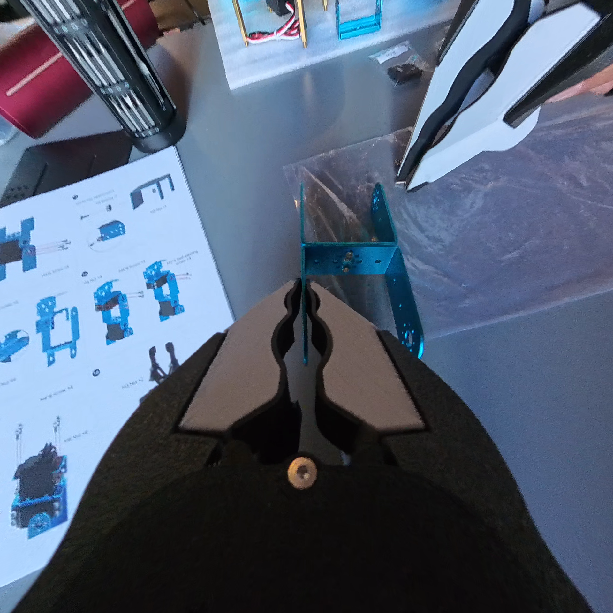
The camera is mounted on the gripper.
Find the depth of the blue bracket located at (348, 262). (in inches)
6.1
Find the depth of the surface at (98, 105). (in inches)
11.7
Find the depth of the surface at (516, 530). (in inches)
1.9
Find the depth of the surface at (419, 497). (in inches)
1.9
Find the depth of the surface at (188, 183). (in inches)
9.2
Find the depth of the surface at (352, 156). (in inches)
8.6
